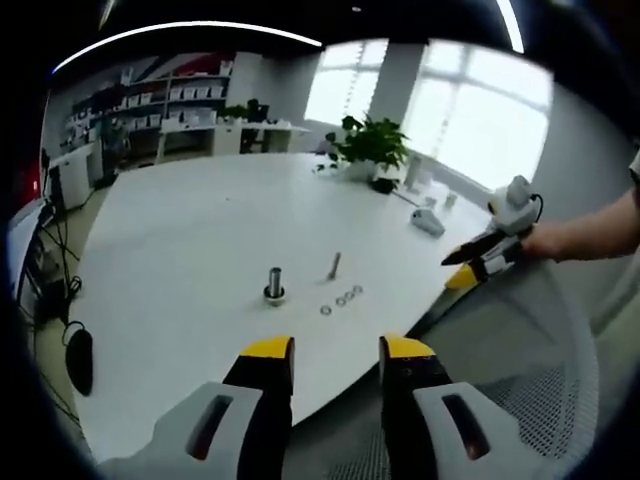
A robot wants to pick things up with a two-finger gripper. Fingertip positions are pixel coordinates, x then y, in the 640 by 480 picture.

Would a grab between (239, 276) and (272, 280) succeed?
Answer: No

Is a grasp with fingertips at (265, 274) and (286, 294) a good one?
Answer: Yes

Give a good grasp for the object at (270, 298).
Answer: [[257, 283], [291, 286]]

